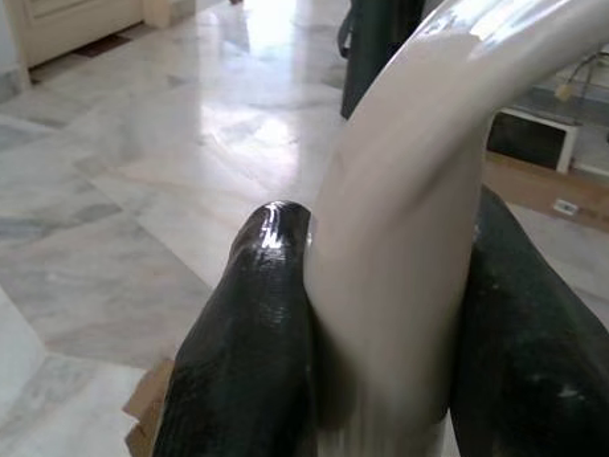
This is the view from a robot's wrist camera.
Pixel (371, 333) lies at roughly 62 mm from the camera.
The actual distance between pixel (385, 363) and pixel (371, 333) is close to 5 mm.
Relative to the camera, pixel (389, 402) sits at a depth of 68 mm.
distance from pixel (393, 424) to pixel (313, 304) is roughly 21 mm
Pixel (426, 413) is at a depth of 71 mm.
